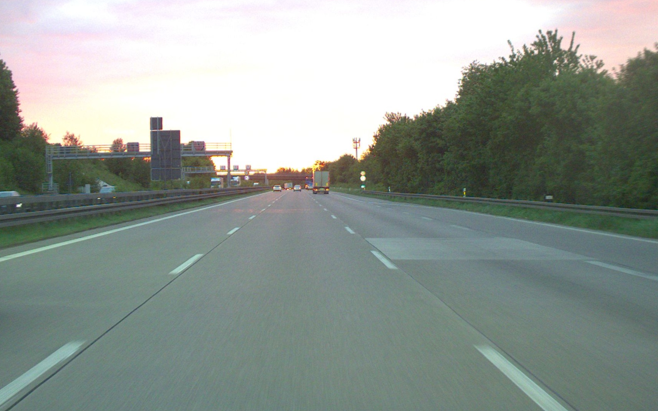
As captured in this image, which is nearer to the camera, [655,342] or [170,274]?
[655,342]

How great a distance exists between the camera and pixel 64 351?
11623 mm

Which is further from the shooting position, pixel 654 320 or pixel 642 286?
pixel 642 286

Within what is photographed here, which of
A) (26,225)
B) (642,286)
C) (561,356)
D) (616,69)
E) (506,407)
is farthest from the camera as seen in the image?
(616,69)

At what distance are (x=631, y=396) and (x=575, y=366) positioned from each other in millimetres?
1560

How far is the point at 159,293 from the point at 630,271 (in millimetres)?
8989

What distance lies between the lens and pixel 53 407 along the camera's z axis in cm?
877

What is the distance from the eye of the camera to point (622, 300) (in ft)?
55.9

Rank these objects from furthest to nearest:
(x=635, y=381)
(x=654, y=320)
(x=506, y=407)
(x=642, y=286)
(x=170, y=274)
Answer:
(x=170, y=274) > (x=642, y=286) > (x=654, y=320) > (x=635, y=381) > (x=506, y=407)

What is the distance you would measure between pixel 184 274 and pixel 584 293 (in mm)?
6478

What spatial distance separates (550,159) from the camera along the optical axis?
73.0 meters

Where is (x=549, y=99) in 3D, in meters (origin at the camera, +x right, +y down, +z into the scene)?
(11.86, -5.68, 71.37)

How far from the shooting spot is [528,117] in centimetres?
7983

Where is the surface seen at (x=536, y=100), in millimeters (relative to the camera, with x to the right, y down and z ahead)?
(12456, -6286, 79474)

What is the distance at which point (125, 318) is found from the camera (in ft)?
47.4

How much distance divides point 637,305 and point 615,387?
6.83 metres

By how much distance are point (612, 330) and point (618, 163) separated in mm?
51809

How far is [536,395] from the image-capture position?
935 centimetres

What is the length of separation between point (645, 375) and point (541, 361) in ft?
3.62

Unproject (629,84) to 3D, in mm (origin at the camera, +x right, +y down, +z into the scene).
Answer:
(13392, -5350, 59075)

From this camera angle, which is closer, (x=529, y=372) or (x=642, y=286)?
(x=529, y=372)

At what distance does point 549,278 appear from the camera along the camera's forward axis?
67.5 ft

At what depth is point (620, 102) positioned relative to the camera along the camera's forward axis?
192 ft
